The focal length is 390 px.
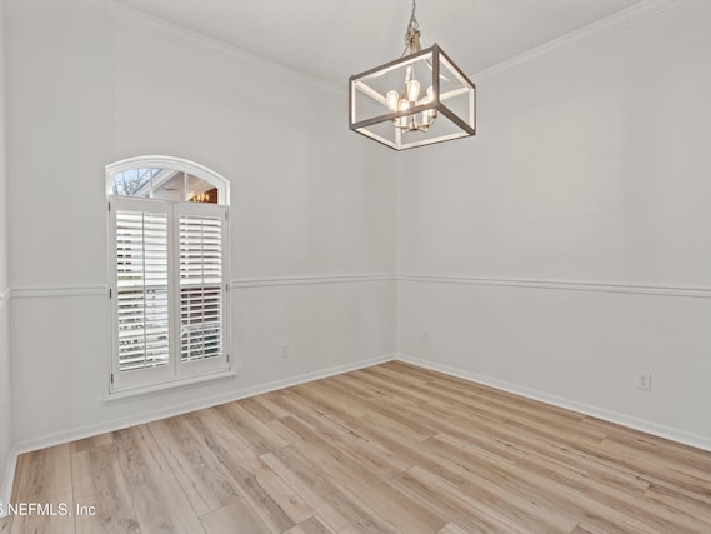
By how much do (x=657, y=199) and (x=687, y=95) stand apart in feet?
2.46

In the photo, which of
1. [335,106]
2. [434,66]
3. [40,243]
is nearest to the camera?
[434,66]

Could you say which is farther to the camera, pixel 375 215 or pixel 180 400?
pixel 375 215

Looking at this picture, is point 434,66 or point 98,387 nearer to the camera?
point 434,66

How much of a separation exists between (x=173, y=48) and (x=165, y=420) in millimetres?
3081

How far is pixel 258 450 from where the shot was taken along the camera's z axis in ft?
8.78

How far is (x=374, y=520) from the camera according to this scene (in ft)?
6.48

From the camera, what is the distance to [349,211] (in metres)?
4.54

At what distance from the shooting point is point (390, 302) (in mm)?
5002

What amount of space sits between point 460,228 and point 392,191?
110 cm

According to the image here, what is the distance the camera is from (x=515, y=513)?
80.0 inches

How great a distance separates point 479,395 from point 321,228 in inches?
92.8

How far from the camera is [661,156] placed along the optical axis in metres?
2.92

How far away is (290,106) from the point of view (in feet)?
13.0

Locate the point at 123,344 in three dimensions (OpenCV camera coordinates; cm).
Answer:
(-181, 60, 302)

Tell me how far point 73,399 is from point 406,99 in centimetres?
307

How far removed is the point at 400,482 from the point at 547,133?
3210 mm

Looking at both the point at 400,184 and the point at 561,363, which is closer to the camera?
the point at 561,363

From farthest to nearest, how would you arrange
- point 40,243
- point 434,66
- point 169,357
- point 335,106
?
1. point 335,106
2. point 169,357
3. point 40,243
4. point 434,66

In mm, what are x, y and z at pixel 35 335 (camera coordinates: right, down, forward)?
(-2210, 475, 2677)

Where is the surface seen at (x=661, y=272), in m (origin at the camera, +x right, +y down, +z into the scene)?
(2.34, 0.04, 2.93)

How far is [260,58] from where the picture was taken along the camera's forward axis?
12.1 feet

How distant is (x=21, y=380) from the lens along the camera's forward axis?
262cm
